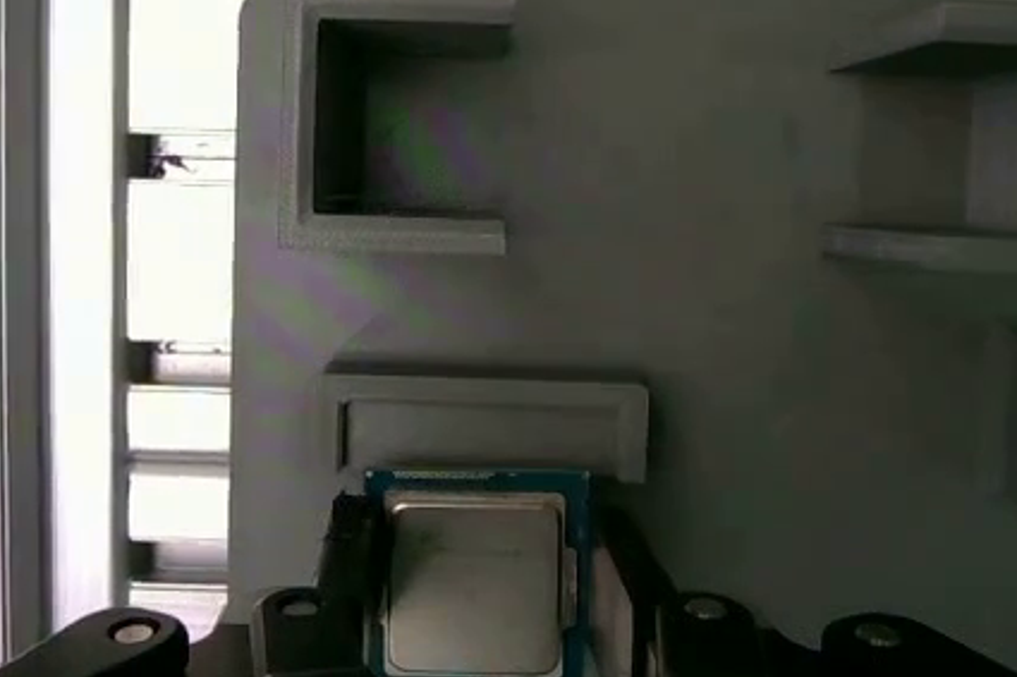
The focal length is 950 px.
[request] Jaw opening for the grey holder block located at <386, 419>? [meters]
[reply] 0.016 m
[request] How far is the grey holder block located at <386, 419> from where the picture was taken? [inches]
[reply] 6.5 in
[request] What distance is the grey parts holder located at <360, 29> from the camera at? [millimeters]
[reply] 144 mm
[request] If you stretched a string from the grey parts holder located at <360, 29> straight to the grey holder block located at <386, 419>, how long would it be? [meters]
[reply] 0.067 m
